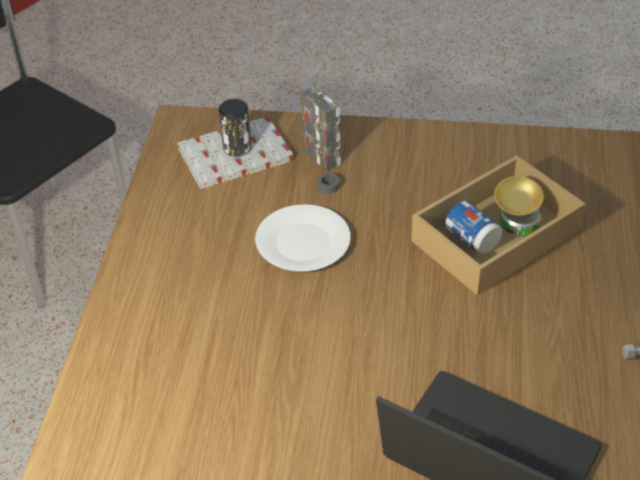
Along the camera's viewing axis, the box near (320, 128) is 2.4 metres out.
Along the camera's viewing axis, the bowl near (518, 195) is 2.3 metres out.
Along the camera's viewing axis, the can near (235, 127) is 2.4 metres out.
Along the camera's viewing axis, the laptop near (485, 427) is 1.9 metres out.
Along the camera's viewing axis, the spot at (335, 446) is 1.9 metres out.
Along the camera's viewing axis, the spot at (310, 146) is 2.5 metres out.
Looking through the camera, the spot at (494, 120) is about 3.9 metres away.
